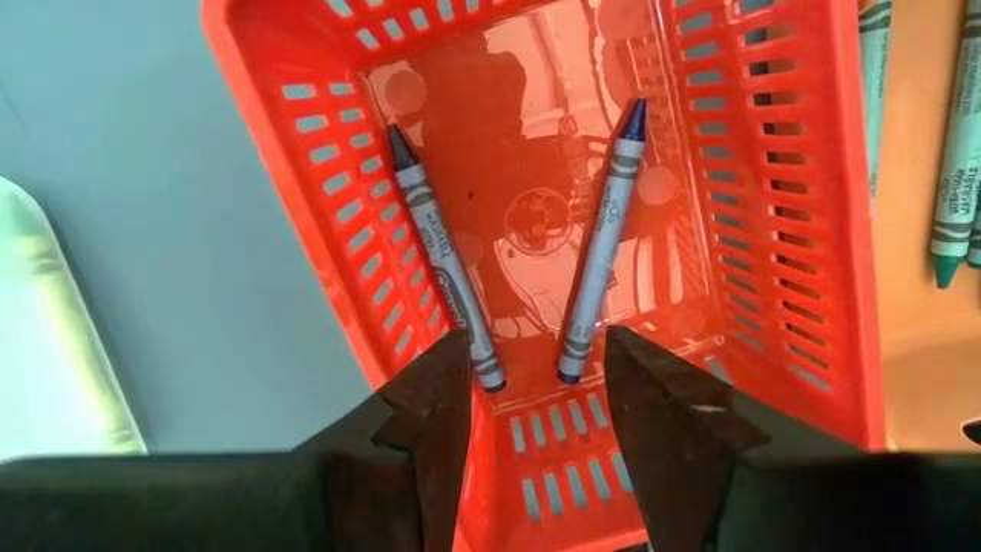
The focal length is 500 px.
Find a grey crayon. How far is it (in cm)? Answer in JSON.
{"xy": [410, 175], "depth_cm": 14.4}
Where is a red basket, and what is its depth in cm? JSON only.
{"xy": [506, 77], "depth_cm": 14.3}
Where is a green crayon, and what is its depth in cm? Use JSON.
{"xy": [874, 54], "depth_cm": 13.9}
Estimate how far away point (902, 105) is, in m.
0.149
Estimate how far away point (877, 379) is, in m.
0.116
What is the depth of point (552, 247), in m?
0.159
